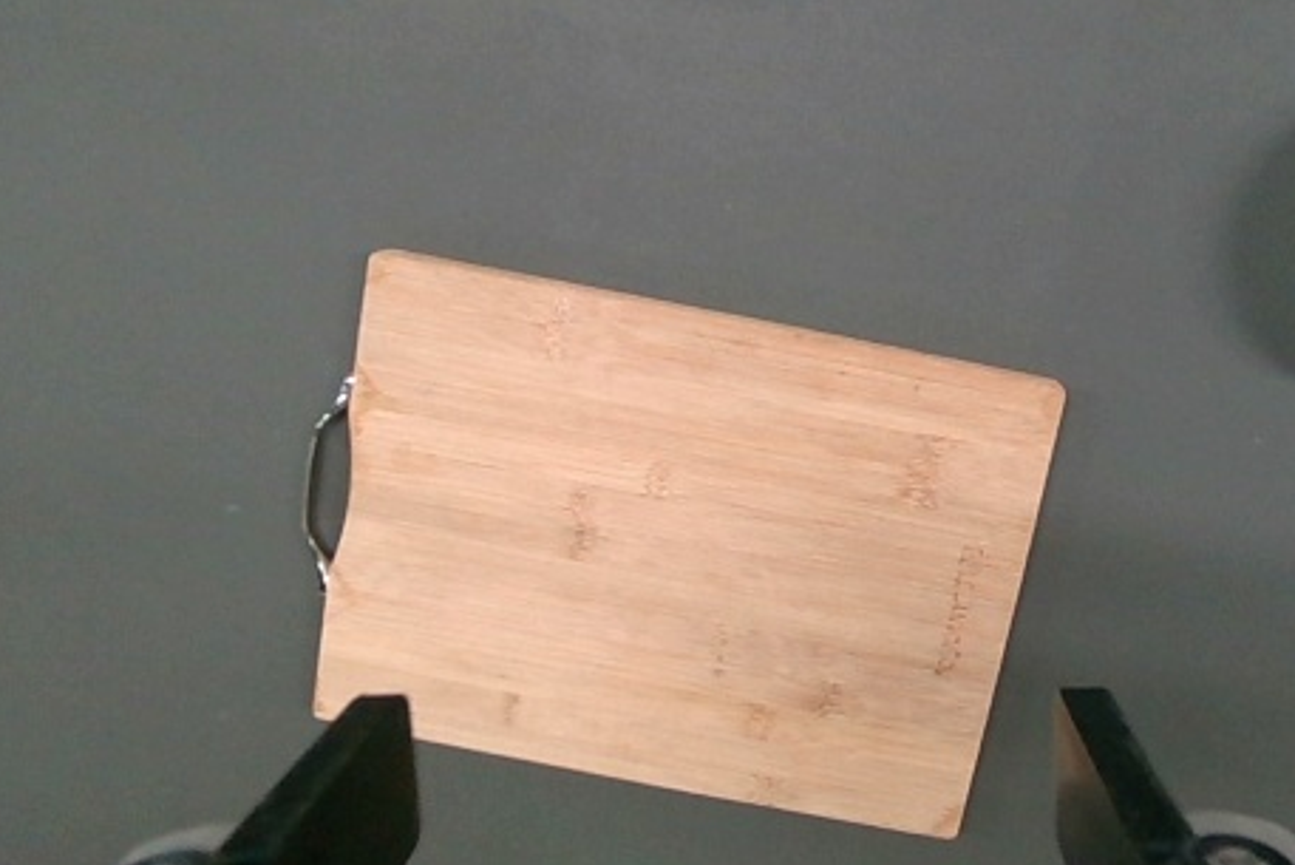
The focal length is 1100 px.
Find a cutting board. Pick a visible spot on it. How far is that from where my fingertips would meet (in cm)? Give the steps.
Where the fingertips would meet: at (738, 762), depth ≈ 16.4 cm
Cutting board: at (664, 545), depth ≈ 53.6 cm
Forward = object depth - fingertip depth = 53.6 - 16.4 = 37.2 cm
Right of the fingertips ≈ -5.9 cm
Down from the fingertips ≈ 3.5 cm
Distance = sqrt(forward^2 + right^2 + down^2) = sqrt(37.2^2 + (-5.9)^2 + 3.5^2) = 37.8 cm
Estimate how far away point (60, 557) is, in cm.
54.9
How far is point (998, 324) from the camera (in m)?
0.527
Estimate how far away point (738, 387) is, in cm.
52.2
